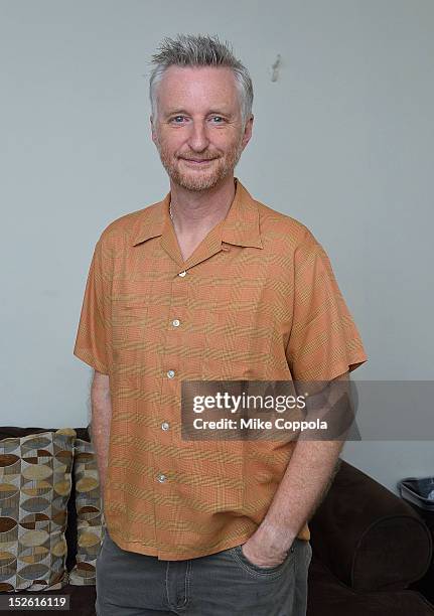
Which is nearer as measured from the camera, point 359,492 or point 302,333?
point 302,333

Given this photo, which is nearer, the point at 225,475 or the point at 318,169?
the point at 225,475

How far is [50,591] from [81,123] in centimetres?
158

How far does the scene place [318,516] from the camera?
102 inches

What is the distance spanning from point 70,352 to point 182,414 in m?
1.50

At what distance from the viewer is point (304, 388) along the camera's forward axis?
5.16ft

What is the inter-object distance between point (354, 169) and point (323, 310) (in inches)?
63.2

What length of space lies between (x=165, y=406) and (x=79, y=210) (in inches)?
59.8

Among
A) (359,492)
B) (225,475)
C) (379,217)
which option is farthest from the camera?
(379,217)

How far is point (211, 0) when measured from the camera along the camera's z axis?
290 cm

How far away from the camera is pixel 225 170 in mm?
1536

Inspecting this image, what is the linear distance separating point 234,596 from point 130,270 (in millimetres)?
663

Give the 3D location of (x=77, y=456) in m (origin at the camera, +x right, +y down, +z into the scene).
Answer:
(-0.47, 0.50, 2.71)

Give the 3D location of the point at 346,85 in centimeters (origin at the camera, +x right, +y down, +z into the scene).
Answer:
(48, -83, 298)

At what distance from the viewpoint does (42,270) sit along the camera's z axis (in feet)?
9.51

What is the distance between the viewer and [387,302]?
3096 millimetres

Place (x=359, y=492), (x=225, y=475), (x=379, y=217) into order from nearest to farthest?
(x=225, y=475) → (x=359, y=492) → (x=379, y=217)

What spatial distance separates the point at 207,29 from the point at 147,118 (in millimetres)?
388

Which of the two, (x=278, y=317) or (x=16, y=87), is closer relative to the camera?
(x=278, y=317)

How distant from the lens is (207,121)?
1517 mm

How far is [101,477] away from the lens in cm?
179

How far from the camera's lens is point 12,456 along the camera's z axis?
2592mm

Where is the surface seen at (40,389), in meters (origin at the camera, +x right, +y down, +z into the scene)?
(-0.65, 0.30, 2.94)
